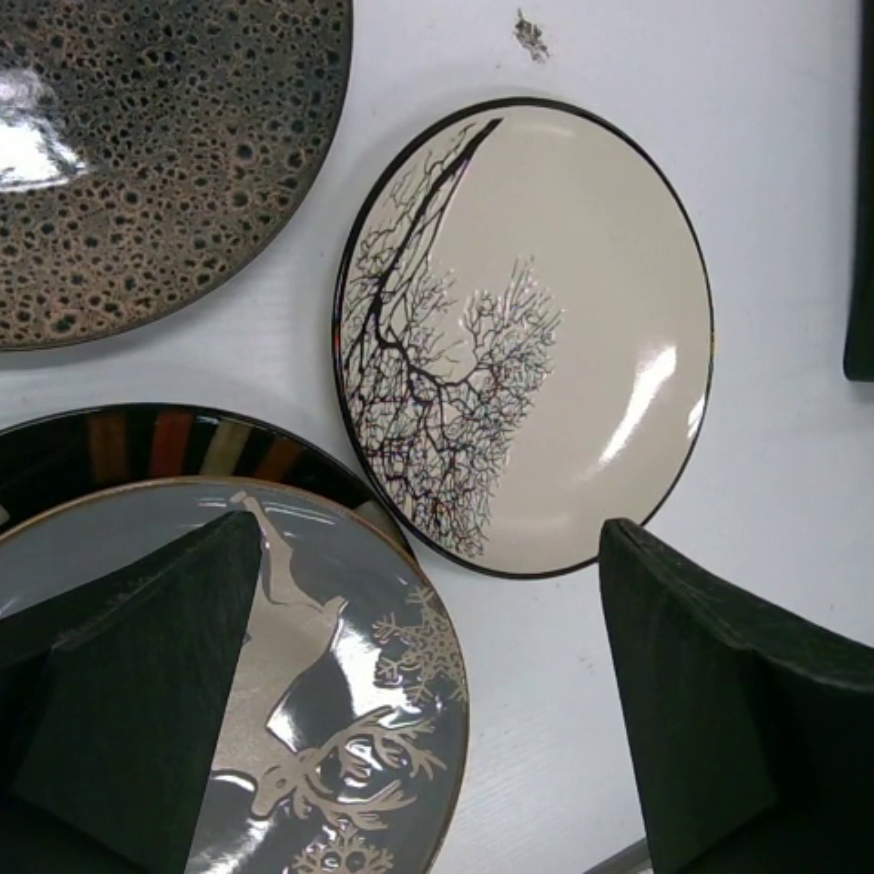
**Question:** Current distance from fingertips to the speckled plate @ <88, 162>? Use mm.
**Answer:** approx. 178 mm

